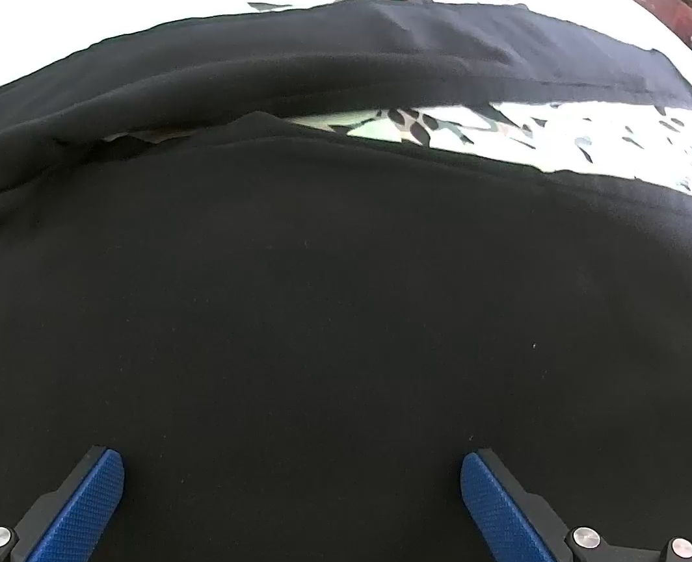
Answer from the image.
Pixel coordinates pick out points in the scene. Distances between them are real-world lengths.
(1) How far apart, point to point, are the spot at pixel (x=328, y=264) and the spot at pixel (x=150, y=323)? A rough figure will do.
Solution: 6 cm
(2) From the camera, how far is the spot at pixel (x=328, y=264)? A rough figure will do.
Solution: 12 cm
(3) How far away does the spot at pixel (x=189, y=541) sit from the point where this was shot? A rough figure will do.
Solution: 8 cm
(4) What is the depth value of the spot at pixel (x=193, y=200)? A rough figure will do.
Solution: 13 cm
(5) Give an estimate of the distance between the spot at pixel (x=622, y=375) and the spot at pixel (x=189, y=541). A rough figure will do.
Solution: 15 cm
